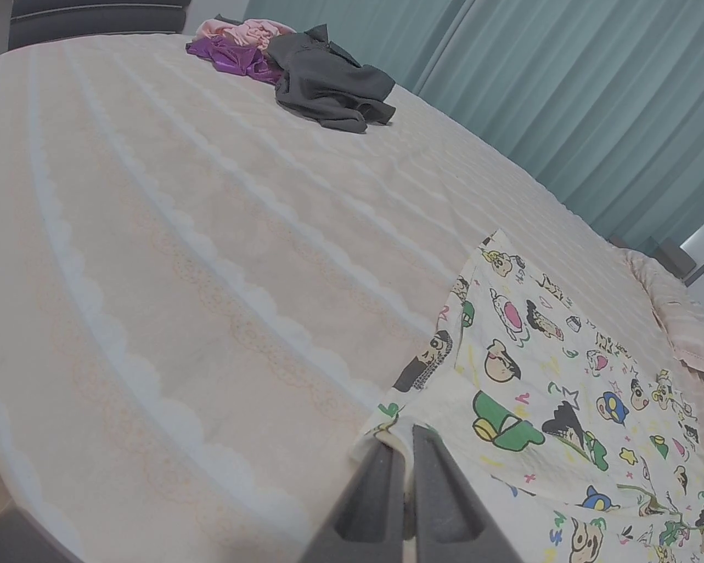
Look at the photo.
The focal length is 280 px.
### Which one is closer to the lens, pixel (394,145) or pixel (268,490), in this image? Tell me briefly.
pixel (268,490)

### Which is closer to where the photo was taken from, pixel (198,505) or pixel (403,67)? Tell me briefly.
Should be pixel (198,505).

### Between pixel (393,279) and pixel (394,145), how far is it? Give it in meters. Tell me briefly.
The distance is about 0.34 meters.

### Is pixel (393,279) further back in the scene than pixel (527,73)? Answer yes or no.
No.

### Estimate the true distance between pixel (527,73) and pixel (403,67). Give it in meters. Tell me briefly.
Just about 0.66 meters.

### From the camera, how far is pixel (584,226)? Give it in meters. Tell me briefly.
Roughly 0.88 meters from the viewpoint.

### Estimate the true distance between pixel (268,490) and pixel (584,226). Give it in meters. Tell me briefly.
1.27 meters

